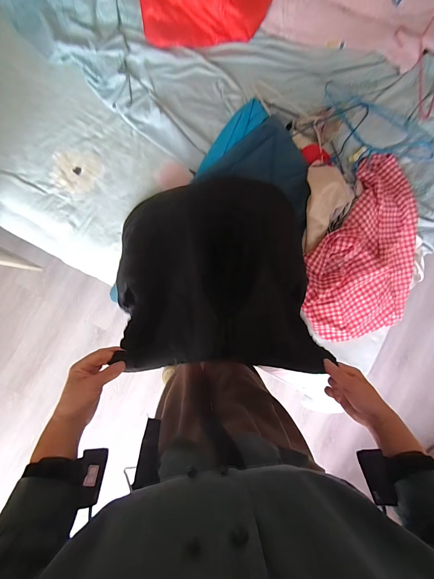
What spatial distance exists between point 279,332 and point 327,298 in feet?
1.17

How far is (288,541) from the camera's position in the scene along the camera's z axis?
20.2 cm

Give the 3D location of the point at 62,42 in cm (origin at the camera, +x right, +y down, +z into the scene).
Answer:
(-42.9, -68.6, 79.3)

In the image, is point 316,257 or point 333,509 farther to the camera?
point 316,257

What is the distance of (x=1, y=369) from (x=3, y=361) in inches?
1.31

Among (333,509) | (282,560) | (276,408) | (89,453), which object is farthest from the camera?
(276,408)

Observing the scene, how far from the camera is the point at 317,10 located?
2.596ft

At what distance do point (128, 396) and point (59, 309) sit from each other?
0.46 m

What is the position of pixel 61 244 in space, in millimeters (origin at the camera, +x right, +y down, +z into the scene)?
(-440, -128, 807)

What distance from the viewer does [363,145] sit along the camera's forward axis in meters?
0.88

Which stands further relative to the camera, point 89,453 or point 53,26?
point 53,26

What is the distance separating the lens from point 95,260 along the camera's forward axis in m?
0.82

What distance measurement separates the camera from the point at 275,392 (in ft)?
4.12

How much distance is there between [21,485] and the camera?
0.35 m

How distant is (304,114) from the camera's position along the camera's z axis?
2.882ft

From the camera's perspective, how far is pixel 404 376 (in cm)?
138.3

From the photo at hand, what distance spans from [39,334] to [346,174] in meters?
1.28

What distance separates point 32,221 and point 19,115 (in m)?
0.30

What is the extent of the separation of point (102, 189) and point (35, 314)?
668 millimetres

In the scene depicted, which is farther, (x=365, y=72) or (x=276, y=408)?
(x=365, y=72)

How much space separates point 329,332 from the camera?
858mm

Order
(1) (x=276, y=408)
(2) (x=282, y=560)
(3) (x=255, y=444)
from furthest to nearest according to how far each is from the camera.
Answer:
(1) (x=276, y=408)
(3) (x=255, y=444)
(2) (x=282, y=560)

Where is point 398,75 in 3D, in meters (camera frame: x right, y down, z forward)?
(0.549, -0.645, 0.862)
